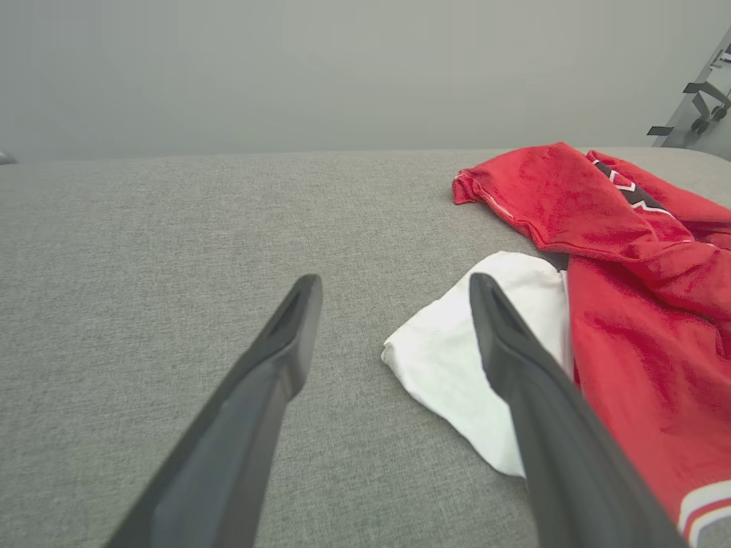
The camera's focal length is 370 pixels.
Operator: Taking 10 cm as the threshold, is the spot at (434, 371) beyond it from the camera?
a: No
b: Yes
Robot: b: Yes
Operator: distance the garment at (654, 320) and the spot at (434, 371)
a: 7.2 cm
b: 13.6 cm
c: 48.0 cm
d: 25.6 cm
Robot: b: 13.6 cm
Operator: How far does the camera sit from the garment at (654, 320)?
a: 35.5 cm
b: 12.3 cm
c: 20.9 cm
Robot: c: 20.9 cm
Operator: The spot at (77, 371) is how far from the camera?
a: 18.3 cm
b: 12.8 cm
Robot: a: 18.3 cm
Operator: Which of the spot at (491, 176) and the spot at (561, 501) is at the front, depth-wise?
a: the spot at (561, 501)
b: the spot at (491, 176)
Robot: a: the spot at (561, 501)
